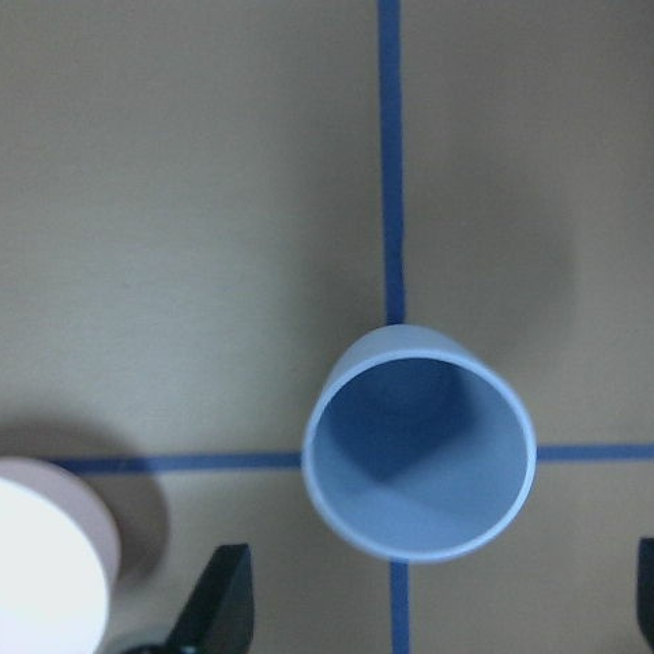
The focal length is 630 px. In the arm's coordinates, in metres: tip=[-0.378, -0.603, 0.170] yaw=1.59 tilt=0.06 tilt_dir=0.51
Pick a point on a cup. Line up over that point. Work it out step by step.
Cup: at (34, 534)
Where the gripper would land: (408, 394)
Offset right in the image ≈ -0.192 m
Offset up in the image ≈ -0.069 m
Image right, in the arm's axes = (cos(yaw), sin(yaw)) = (cos(1.59), sin(1.59)) = (-0.019, 1.000)
Image up, in the arm's axes = (-sin(yaw), cos(yaw)) = (-1.000, -0.019)
Move = offset right · image right + offset up · image up = -0.192 · (-0.019, 1.000) + (-0.069) · (-1.000, -0.019) = (0.073, -0.191) m
Target = tip + move = (-0.378, -0.603) + (0.073, -0.191) = (-0.305, -0.794) m
Distance to move = √(0.073² + (-0.191)²) = 0.204 m
Lined up before the move (within 0.02 m)? 0.204 ≥ 0.02, so no
